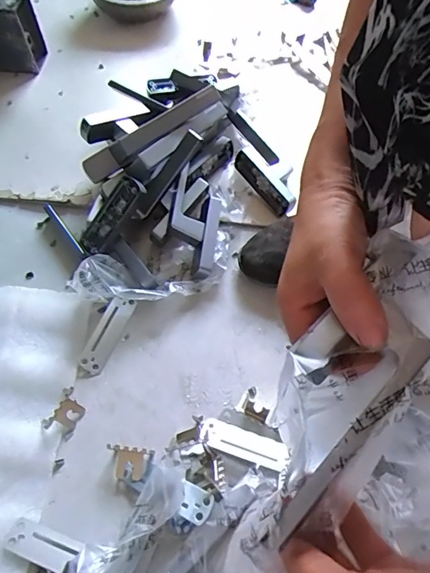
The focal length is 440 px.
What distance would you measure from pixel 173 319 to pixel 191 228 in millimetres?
109

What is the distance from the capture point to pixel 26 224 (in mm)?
576

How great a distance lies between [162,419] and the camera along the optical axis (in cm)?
44.6

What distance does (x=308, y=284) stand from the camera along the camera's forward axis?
0.893 feet

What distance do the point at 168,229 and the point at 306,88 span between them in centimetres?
36.4

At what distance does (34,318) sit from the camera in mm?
490

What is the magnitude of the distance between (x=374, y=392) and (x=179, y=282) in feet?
0.966

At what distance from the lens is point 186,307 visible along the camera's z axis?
50.9cm

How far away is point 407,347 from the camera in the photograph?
234 millimetres

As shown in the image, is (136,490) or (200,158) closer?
(136,490)

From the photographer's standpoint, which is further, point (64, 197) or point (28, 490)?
point (64, 197)

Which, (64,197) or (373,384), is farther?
(64,197)

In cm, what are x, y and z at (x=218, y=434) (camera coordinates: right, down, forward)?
(0.3, 14.5, 43.4)

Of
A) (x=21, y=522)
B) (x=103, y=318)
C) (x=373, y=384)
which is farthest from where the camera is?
(x=103, y=318)

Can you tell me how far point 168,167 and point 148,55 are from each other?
14.75 inches

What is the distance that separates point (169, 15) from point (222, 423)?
27.99 inches

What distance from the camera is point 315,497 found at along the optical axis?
8.38 inches

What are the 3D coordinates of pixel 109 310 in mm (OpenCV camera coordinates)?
(-119, 27, 503)

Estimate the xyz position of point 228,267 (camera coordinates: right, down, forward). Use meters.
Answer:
(0.015, -0.022, 0.525)

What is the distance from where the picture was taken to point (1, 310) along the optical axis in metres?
0.495

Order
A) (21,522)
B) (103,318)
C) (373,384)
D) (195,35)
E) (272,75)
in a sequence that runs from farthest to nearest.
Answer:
1. (195,35)
2. (272,75)
3. (103,318)
4. (21,522)
5. (373,384)

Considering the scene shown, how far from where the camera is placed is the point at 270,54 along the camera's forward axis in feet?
2.422

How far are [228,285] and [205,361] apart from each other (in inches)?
3.85
